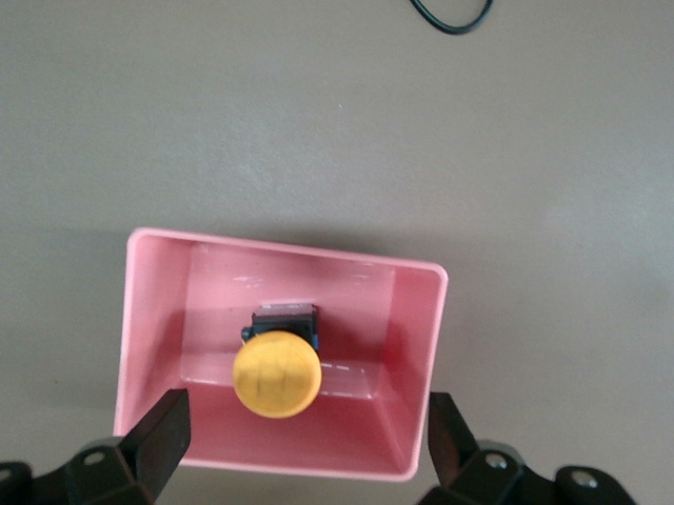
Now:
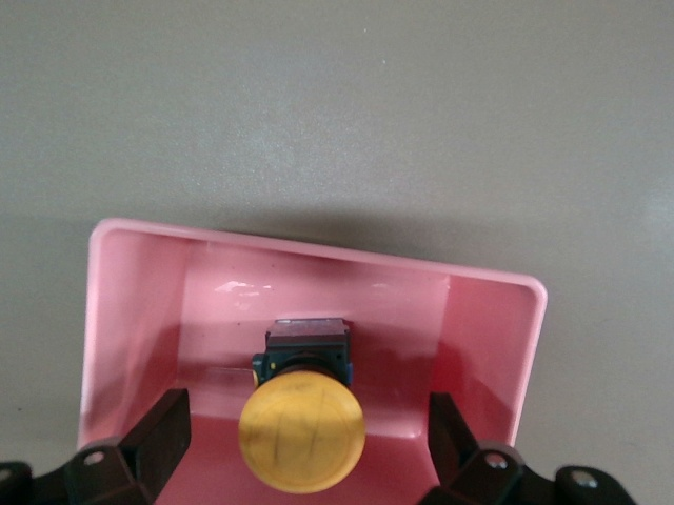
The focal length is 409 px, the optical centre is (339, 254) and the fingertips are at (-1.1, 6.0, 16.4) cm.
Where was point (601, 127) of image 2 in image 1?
[510, 153]
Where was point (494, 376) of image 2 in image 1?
[419, 344]
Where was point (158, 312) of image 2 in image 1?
[170, 300]
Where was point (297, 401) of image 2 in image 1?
[272, 350]
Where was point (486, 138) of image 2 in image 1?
[420, 163]
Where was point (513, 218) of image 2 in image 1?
[444, 224]
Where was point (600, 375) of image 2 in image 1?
[517, 346]
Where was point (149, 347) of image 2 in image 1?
[163, 328]
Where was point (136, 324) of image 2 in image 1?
[156, 310]
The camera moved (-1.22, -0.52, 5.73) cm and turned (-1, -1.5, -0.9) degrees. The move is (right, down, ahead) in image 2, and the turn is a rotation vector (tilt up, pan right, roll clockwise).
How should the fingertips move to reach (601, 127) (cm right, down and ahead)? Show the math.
Match in image 1: (510, 153)
Lens distortion: small
Without the rotation = (510, 153) rotated by (1, 1.5, 0.9) degrees = (525, 147)
Shift in x = 525 - 601 = -76 px
Pixels from centre = 525 - 339 = 186 px
Depth = (focal length * move right - pixels from centre * move ahead) / shift = (409 * (-1.22) - 186 * 5.73) / (-76) = (-498.98 - 1065.78) / (-76) = -1564.76 / (-76) = 20.6 cm
Right of the camera ~ 13.3 cm
Down from the camera ~ -6.5 cm
From the fingertips = (right, down, depth) - fingertips = (13.3, -6.5, 20.6) - (-1.1, 6.0, 16.4) = (14.4, -12.5, 4.2) cm
Would closing now pinch that exact spot? no
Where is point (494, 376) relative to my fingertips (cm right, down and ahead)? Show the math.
Match in image 1: (419, 344)
Lens distortion: small
Without the rotation = (419, 344) rotated by (1, 1.5, 0.9) degrees = (428, 338)
Shift in x = 428 - 494 = -66 px
Pixels from centre = 428 - 339 = 89 px
Depth = (focal length * move right - pixels from centre * move ahead) / shift = (409 * (-1.22) - 89 * 5.73) / (-66) = (-498.98 - 509.97) / (-66) = -1008.95 / (-66) = 15.3 cm
Right of the camera = (x - centre x) * depth / focal length = (494 - 339) * 15.3 / 409 = 5.8 cm
Down from the camera = (y - centre y) * depth / focal length = (376 - 254) * 15.3 / 409 = 4.6 cm
From the fingertips = (right, down, depth) - fingertips = (5.8, 4.6, 15.3) - (-1.1, 6.0, 16.4) = (6.9, -1.4, -1.1) cm
Would closing now pinch that exact spot? no
